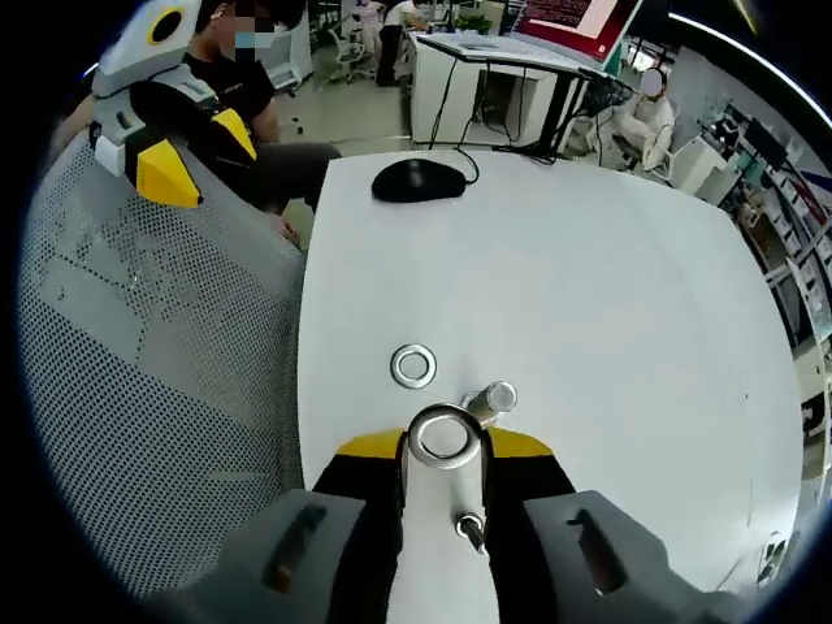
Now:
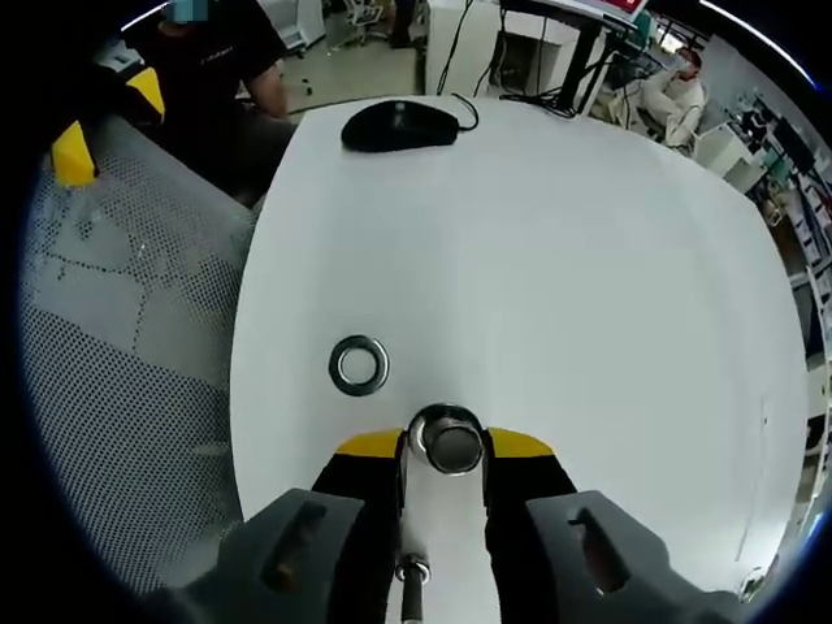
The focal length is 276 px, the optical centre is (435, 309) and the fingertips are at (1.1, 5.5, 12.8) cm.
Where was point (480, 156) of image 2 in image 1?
[485, 205]
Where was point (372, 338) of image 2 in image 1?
[421, 346]
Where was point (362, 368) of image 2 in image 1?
[415, 368]
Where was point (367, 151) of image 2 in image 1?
[393, 202]
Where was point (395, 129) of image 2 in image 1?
[414, 184]
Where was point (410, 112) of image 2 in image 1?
[423, 169]
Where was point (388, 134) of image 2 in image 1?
[409, 189]
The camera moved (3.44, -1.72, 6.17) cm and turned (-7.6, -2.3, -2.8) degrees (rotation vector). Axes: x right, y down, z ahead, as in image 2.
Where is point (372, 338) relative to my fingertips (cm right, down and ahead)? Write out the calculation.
Match in image 1: (421, 346)
Lens distortion: small
With the camera's turn undone = (421, 346) rotated by (7.6, 2.3, 2.8) degrees = (431, 309)
Parallax in x = 431 − 372 = 59 px
Pixels from centre = 431 − 435 = -4 px
Depth = (focal length × move right − pixels from centre × move ahead) ÷ parallax = (276 × 3.44 − (-4) × 6.17) ÷ 59 = (949.44 − (-24.68)) ÷ 59 = 974.12 ÷ 59 = 16.5 cm
Right of the camera = (x − centre x) × depth ÷ focal length = (372 − 435) × 16.5 ÷ 276 = -3.8 cm
Down from the camera = (y − centre y) × depth ÷ focal length = (338 − 309) × 16.5 ÷ 276 = 1.7 cm
Offset = (right, down, depth) − fingertips = (-3.8, 1.7, 16.5) − (1.1, 5.5, 12.8) = (-4.9, -3.8, 3.7) cm
Is that point where the fingertips would close? no
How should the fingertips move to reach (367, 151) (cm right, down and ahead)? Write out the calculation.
Match in image 1: (393, 202)
Lens distortion: too large to triangulate
Depth ≈ 22.3 cm
Right of the camera ≈ -6.4 cm
Down from the camera ≈ -14.8 cm
Offset = (right, down, depth) − fingertips = (-6.4, -14.8, 22.3) − (1.1, 5.5, 12.8) = (-7.5, -20.3, 9.5) cm
Is that point where the fingertips would close? no
